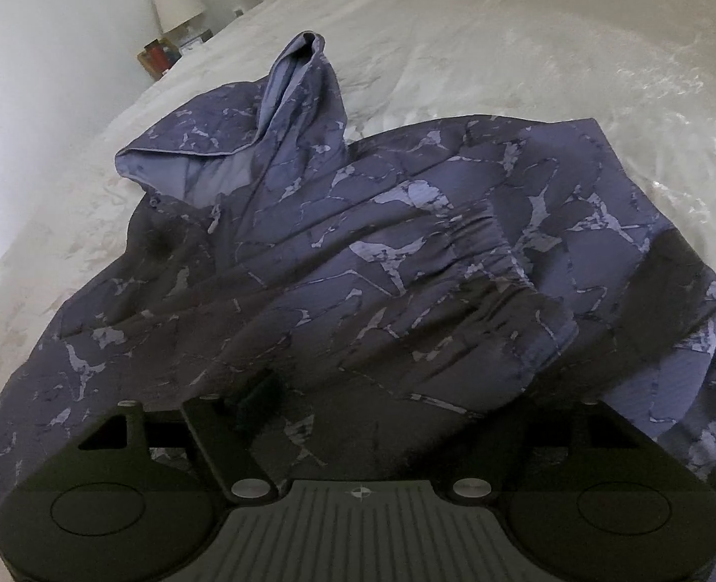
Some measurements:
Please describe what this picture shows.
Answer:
The picture shows a dark, patterned hooded jacket spread out on a pale, shiny bed covering, with a black gripper in the foreground and a lamp partly visible in the background.
If you measured from the camera, would the white bedspread at (565, 57) or the surface at (474, 167) be closer?
Answer:
surface at (474, 167)
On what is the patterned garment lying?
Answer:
On a pale bedspread.
How far is the surface at (471, 352) from where the picture was taken, in mm? Number only.
Answer:
123
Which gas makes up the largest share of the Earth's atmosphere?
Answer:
Nitrogen makes up the largest share of the Earth's atmosphere.
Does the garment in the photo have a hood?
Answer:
Yes, the garment has a hood.
